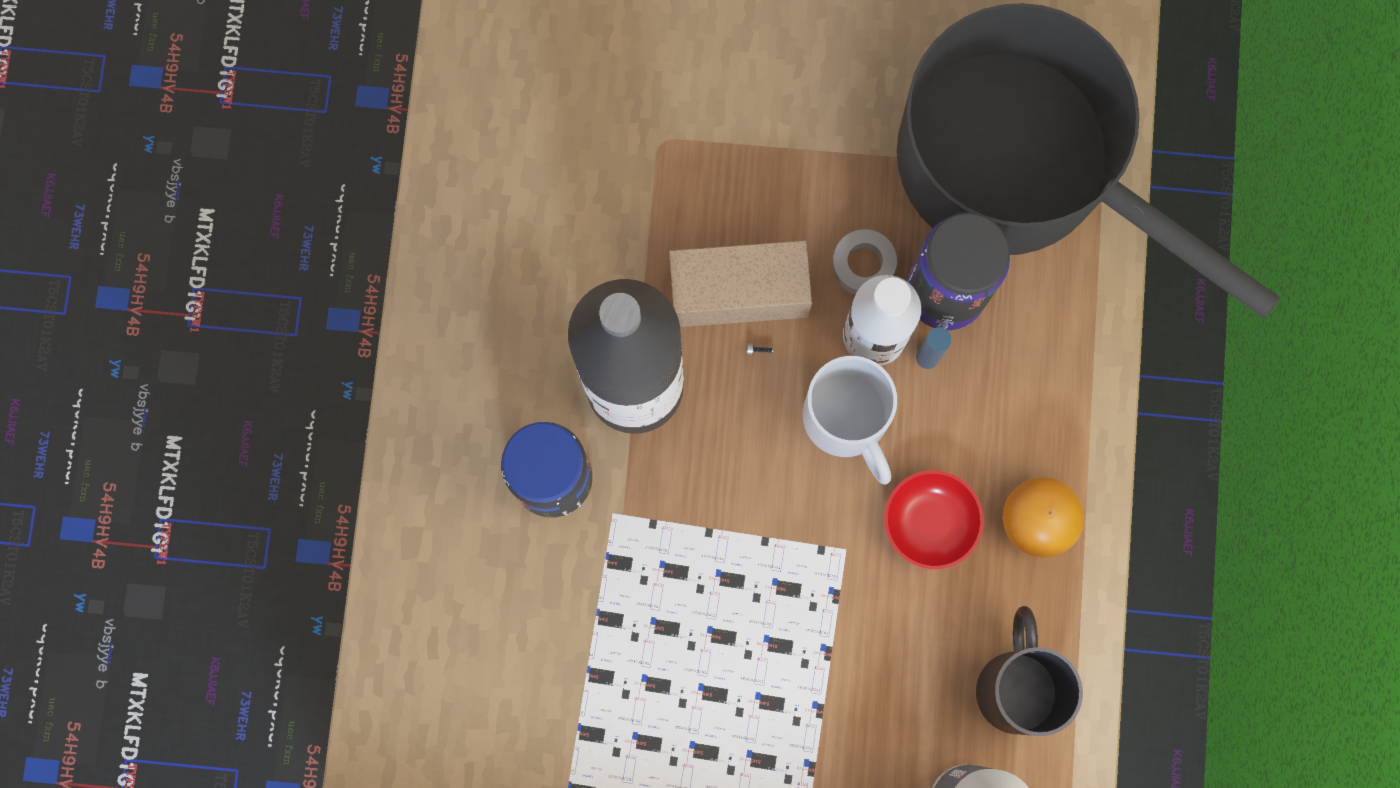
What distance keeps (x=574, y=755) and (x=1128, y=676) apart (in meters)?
1.109

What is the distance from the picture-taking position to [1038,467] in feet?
5.452

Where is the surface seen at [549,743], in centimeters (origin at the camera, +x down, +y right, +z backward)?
(30.5, -13.1, -162.2)

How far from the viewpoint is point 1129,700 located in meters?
2.485

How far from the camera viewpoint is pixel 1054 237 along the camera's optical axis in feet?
5.439

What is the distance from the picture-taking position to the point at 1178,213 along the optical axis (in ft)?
8.522

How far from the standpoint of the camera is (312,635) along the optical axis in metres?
2.501

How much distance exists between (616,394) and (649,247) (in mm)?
269

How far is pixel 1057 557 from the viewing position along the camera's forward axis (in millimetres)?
1648

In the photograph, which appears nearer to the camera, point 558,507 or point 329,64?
point 558,507

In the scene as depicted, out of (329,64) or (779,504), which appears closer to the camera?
(779,504)

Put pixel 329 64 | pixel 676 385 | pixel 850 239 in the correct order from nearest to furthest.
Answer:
pixel 676 385 < pixel 850 239 < pixel 329 64

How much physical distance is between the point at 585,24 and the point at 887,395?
1.482 ft

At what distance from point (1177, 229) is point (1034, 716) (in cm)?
43.8

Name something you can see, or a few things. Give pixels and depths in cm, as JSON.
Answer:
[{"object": "jar", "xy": [547, 469], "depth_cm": 154.8}]

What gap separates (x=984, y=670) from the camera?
1615mm

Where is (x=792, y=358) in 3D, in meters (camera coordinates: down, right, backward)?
(-0.032, 0.084, -1.679)

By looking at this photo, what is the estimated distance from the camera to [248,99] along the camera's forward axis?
2627 mm
